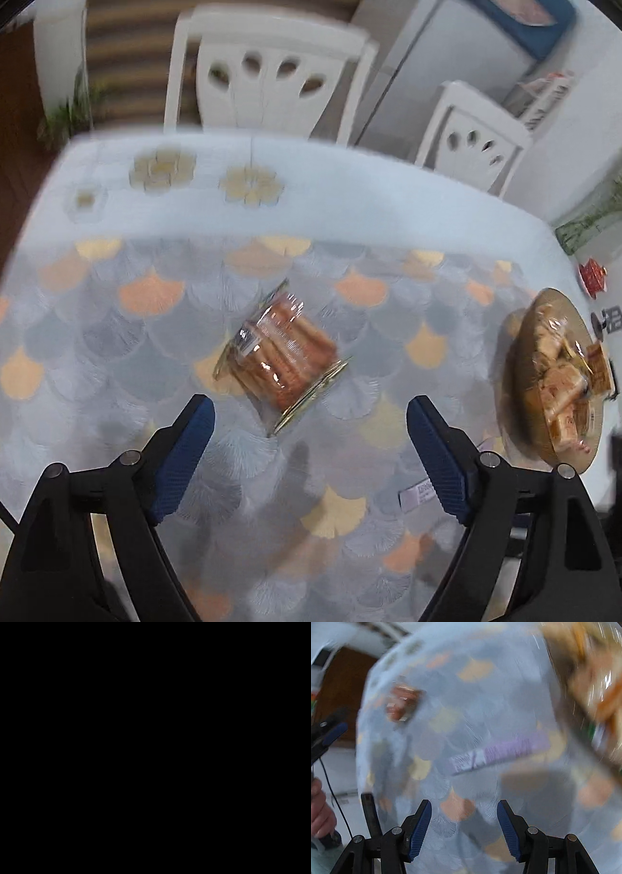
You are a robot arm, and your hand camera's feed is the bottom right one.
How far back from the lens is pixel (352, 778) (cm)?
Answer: About 108.1 cm
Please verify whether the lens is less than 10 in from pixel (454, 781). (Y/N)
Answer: Y
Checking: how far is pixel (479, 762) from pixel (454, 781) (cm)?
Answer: About 4.4 cm
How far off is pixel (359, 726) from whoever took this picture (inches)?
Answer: About 14.3 in
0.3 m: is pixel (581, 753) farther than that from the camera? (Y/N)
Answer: N
